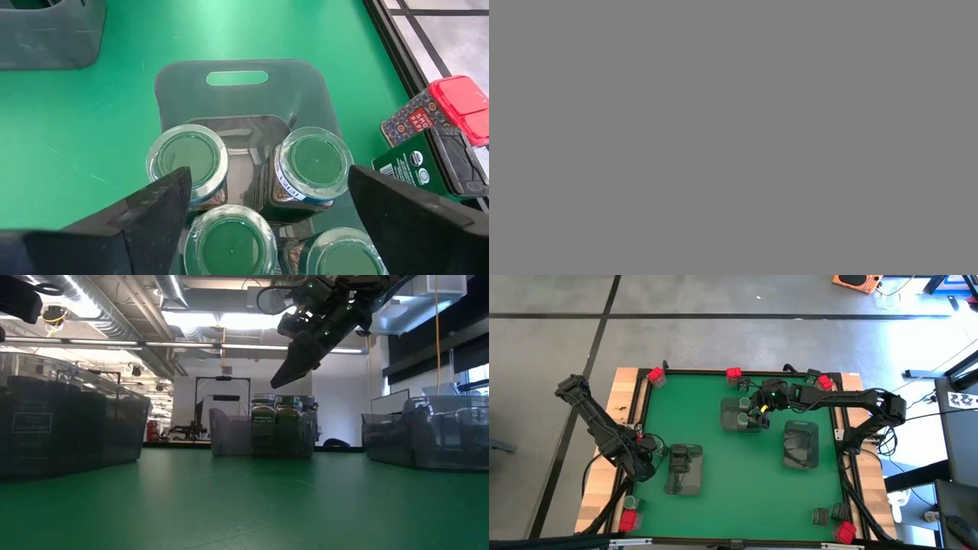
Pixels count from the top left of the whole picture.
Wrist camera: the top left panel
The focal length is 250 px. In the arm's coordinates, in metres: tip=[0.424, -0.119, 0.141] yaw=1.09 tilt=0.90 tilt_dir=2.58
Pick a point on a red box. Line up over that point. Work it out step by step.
Red box: at (458, 100)
Going straight down, the gripper lands at: (237, 233)
Offset right in the image: about 0.187 m
Offset up in the image: about 0.101 m
Image right, in the arm's axes = (cos(yaw), sin(yaw)) = (cos(1.09), sin(1.09)) = (0.462, 0.887)
Image up, in the arm's axes = (-sin(yaw), cos(yaw)) = (-0.887, 0.462)
Move = offset right * image right + offset up * image up = 0.187 * (0.462, 0.887) + 0.101 * (-0.887, 0.462) = (-0.003, 0.213) m
New position = tip + move = (0.424, -0.119) + (-0.003, 0.213) = (0.421, 0.094) m
Length of the move = sqrt((-0.003)^2 + 0.213^2) = 0.213 m
Lined up before the move (within 0.02 m)? 0.213 >= 0.02, so no
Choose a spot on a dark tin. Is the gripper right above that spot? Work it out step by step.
Dark tin: at (428, 163)
Going straight down, the gripper lands at: (237, 233)
Offset right in the image: about 0.148 m
Offset up in the image: about 0.045 m
Image right, in the arm's axes = (cos(yaw), sin(yaw)) = (cos(1.09), sin(1.09)) = (0.462, 0.887)
Image up, in the arm's axes = (-sin(yaw), cos(yaw)) = (-0.887, 0.462)
Move = offset right * image right + offset up * image up = 0.148 * (0.462, 0.887) + 0.045 * (-0.887, 0.462) = (0.028, 0.152) m
New position = tip + move = (0.424, -0.119) + (0.028, 0.152) = (0.452, 0.033) m
Length of the move = sqrt(0.028^2 + 0.152^2) = 0.155 m
Lined up (within 0.02 m)? 0.155 >= 0.02, so no
